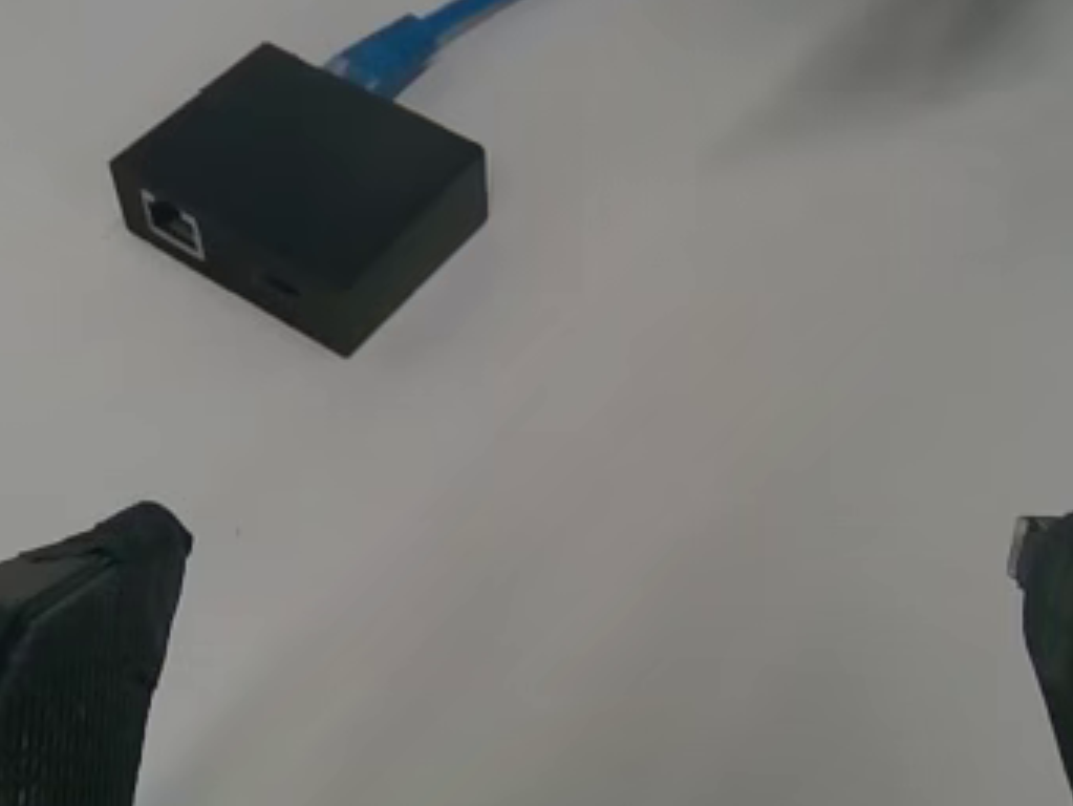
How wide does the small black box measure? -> 2.3 inches.
